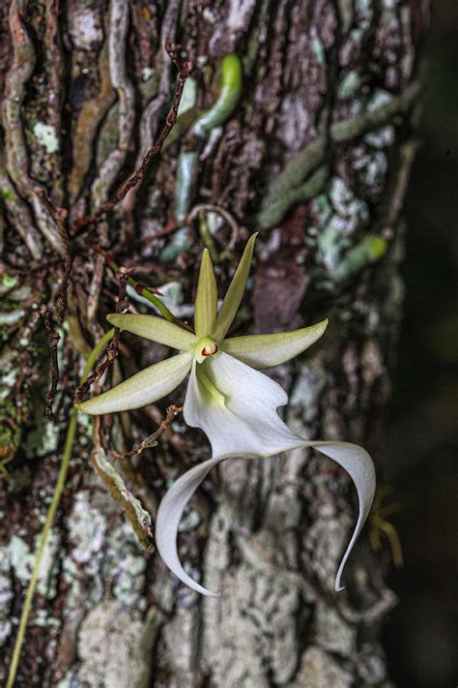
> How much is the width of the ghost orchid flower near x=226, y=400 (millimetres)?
Around 84 mm
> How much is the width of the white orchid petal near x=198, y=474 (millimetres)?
Around 70 mm
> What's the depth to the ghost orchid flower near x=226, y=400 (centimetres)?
Around 35.8 cm
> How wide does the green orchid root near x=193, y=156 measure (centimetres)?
Around 0.7 cm
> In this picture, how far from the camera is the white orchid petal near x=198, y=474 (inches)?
Around 12.7 in
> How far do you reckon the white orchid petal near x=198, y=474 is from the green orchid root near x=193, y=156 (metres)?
Around 0.150 m
